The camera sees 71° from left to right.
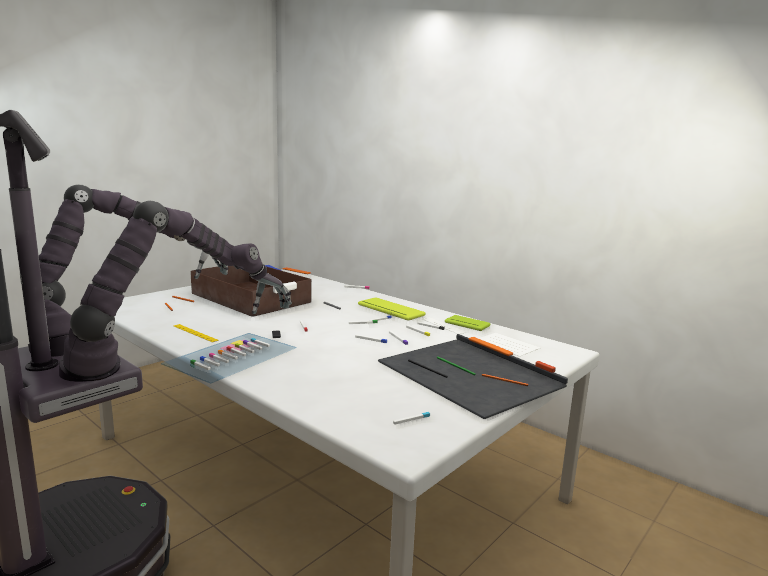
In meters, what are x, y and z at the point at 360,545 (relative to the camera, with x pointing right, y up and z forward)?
(-0.095, -1.037, 2.185)

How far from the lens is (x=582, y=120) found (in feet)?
8.873

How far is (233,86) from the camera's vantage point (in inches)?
153.98

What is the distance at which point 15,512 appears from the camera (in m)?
1.595

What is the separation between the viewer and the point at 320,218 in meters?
4.104

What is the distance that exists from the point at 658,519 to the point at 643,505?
98 mm

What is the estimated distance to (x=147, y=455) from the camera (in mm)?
2745

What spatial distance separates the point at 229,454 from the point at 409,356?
1233 millimetres

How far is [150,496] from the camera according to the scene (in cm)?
203.6

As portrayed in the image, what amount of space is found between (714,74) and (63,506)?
3095 mm

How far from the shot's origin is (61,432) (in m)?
2.925

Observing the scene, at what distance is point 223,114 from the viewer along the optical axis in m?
3.895

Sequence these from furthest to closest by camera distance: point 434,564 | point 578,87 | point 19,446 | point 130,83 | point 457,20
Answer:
point 130,83
point 457,20
point 578,87
point 434,564
point 19,446

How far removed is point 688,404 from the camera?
2.597m

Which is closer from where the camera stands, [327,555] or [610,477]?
[327,555]

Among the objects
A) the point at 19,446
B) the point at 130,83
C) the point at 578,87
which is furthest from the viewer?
the point at 130,83

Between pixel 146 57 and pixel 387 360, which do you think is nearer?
pixel 387 360

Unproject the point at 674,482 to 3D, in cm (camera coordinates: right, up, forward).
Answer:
(144.0, -96.4, 269.0)

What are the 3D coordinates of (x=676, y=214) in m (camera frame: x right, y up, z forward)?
(1.345, 0.338, 2.496)

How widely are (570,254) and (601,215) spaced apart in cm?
25.7

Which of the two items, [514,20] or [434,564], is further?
[514,20]

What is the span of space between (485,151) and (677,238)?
1.115m

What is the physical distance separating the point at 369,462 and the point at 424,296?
2.153 m
